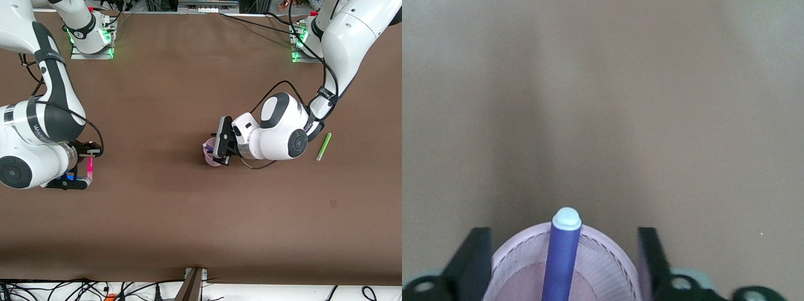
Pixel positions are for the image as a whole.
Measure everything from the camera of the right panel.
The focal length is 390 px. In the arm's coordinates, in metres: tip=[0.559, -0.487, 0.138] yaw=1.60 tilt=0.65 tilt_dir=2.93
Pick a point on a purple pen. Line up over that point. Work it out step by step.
Purple pen: pixel (562, 276)
Going straight down, the gripper lands at: (552, 264)
Gap right in the image ≈ 0.006 m
Gap up in the image ≈ -0.005 m
Image right, in the arm's axes = (cos(yaw), sin(yaw)) = (cos(1.60), sin(1.60)) = (-0.029, 1.000)
Image up, in the arm's axes = (-sin(yaw), cos(yaw)) = (-1.000, -0.029)
Move = gap right × image right + gap up × image up = 0.006 × (-0.029, 1.000) + (-0.005) × (-1.000, -0.029) = (0.005, 0.006) m
Goal = tip + move = (0.559, -0.487) + (0.005, 0.006) = (0.564, -0.481) m
Length of the move = √(0.005² + 0.006²) = 0.008 m
Lined up to begin with (within 0.02 m)? 0.008 < 0.02, so yes
